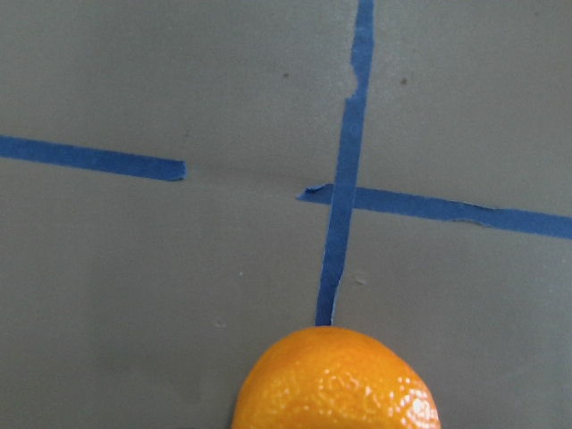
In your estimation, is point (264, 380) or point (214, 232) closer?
point (264, 380)

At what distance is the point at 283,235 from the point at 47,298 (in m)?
0.11

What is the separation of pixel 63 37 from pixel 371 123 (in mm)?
151

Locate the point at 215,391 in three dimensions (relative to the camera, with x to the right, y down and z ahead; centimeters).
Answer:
(-3.1, 7.8, 18.0)

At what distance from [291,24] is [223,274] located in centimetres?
12.2

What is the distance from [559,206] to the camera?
0.19 m

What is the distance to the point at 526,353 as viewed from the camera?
0.604ft

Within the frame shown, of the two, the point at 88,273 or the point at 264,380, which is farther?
the point at 88,273

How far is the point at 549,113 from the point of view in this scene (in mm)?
195

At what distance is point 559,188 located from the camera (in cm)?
19.2

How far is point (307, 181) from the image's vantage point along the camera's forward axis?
19.0 cm

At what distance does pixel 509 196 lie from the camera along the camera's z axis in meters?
0.19

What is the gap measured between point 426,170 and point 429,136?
16 mm

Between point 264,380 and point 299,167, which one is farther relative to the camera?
point 299,167

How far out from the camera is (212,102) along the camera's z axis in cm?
19.3

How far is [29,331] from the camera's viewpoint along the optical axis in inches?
7.13

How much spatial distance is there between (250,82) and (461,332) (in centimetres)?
14.9

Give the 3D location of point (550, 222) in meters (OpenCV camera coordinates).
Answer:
(0.121, 0.004, 0.190)

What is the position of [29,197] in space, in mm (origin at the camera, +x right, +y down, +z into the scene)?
(-116, -7, 187)

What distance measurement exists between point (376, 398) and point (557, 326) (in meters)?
0.11

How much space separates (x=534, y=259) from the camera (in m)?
0.19
